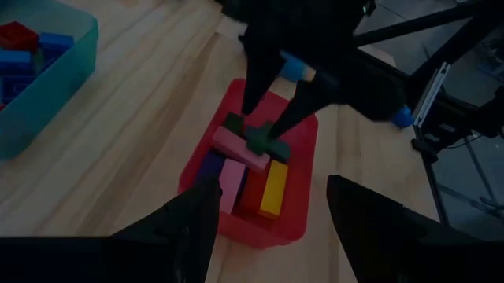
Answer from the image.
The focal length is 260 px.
[request] Measuring the red block at x=18, y=36's sideways offset from the gripper along the camera's right-to-left axis, is it negative or positive?
[reply] Positive
[request] Is the red block at x=18, y=36 less or more of a hazard to an arm working on the left side of the view than to one on the right?
[reply] More
